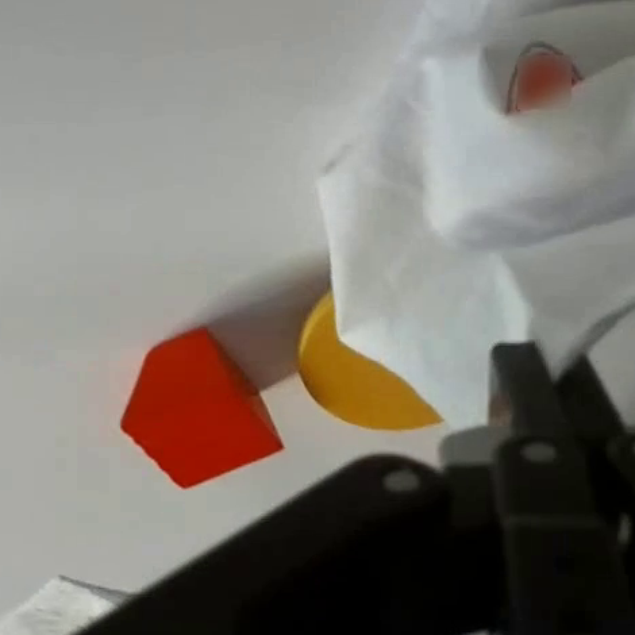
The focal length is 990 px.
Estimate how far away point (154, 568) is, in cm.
43.7
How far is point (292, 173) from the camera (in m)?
0.308
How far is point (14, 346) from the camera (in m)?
0.340
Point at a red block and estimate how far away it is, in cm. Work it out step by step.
Position in the image: (199, 424)
Endpoints: (158, 346), (221, 473)
Apparent span = √((221 − 158)² + (473 − 346)²) = 142 px
Physical span ≈ 4.9 cm
Distance from the camera = focal length × physical span / apparent span = 990 × 4.9 / 142 = 34.2 cm
